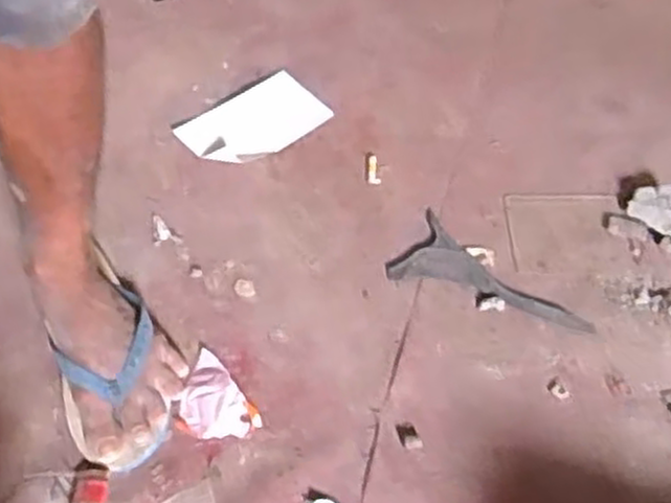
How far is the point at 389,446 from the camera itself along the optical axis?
77.6cm

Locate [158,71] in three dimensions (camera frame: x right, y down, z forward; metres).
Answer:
(-0.233, -0.236, 1.074)

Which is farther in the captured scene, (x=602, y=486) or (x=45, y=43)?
(x=602, y=486)

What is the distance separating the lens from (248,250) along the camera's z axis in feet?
2.985

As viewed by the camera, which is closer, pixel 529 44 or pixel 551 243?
pixel 551 243

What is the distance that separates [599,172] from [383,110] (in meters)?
0.262

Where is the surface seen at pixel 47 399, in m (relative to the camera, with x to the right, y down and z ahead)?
(-0.289, 0.149, 0.799)

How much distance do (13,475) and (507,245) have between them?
56.3cm

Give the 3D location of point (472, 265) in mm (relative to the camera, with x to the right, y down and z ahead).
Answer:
(147, 15, 893)

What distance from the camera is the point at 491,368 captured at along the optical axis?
82.3 cm

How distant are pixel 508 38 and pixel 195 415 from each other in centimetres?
64.9

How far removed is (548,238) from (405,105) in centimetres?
25.0

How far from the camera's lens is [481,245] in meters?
0.917

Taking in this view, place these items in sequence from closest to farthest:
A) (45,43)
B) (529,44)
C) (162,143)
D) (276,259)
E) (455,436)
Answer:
(45,43) → (455,436) → (276,259) → (162,143) → (529,44)

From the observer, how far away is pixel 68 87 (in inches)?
25.26

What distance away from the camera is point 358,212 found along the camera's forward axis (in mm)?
933

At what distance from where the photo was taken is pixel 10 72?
602mm

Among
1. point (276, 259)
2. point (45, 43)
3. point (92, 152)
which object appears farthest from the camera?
point (276, 259)

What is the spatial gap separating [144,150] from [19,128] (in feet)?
1.190

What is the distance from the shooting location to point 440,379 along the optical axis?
0.820 metres

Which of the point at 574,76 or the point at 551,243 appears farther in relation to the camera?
the point at 574,76

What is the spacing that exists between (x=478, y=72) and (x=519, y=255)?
0.284 metres

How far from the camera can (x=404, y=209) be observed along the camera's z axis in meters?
0.938
